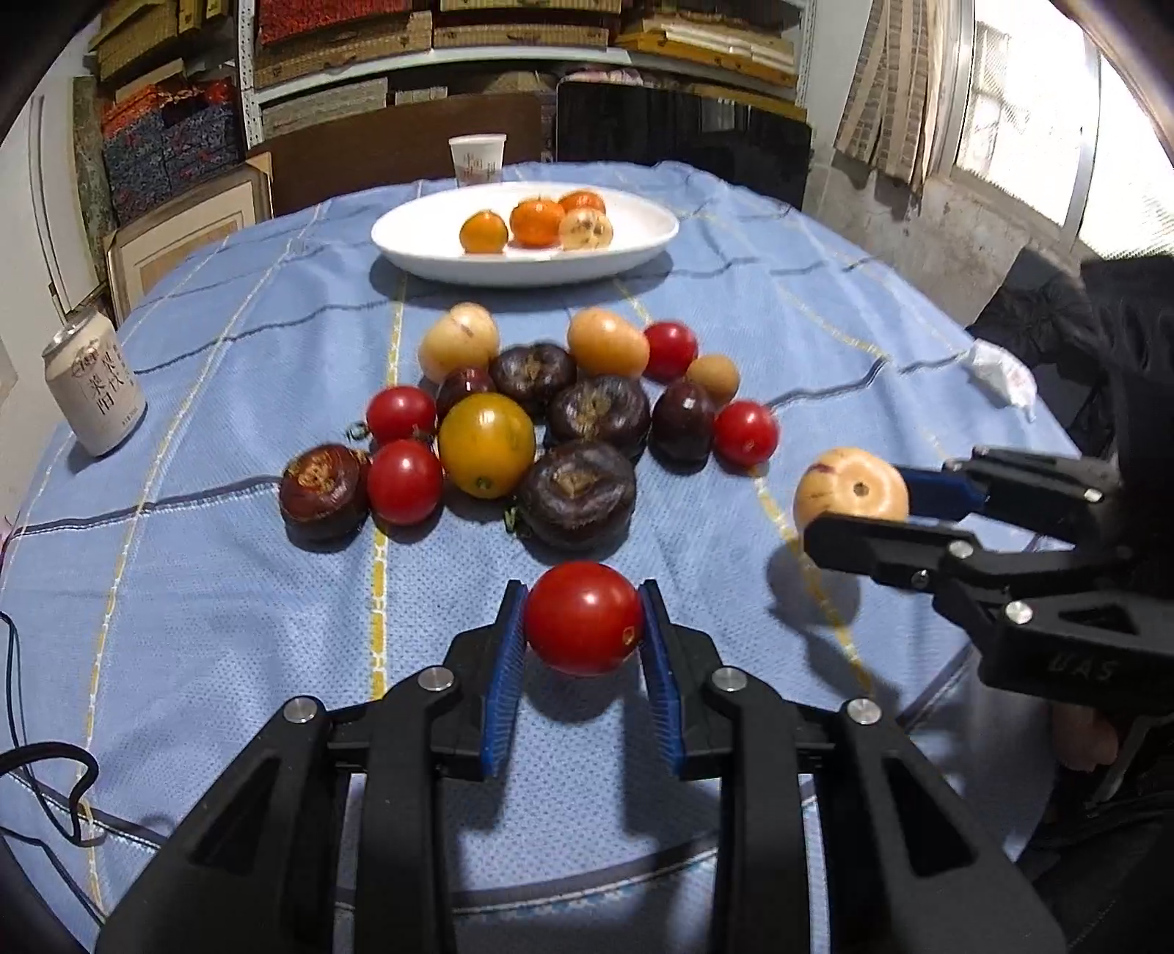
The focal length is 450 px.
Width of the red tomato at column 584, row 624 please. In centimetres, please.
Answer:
2.9
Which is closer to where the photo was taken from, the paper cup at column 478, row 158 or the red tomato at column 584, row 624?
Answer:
red tomato
